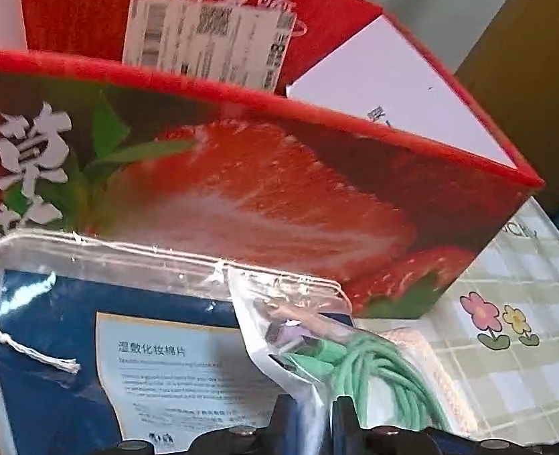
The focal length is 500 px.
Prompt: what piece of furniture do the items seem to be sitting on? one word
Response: Table

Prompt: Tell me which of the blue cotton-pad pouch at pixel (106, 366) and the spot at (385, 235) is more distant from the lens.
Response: The spot at (385, 235)

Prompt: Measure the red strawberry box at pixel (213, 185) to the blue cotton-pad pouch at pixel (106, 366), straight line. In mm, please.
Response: 80 millimetres

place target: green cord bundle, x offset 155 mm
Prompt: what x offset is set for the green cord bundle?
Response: The x offset is set to 155 mm.

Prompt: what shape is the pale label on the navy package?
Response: The pale label is roughly rectangular.

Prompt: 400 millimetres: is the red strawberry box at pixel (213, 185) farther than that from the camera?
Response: No

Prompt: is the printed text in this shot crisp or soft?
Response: It's soft, with the smaller print too blurry to read.

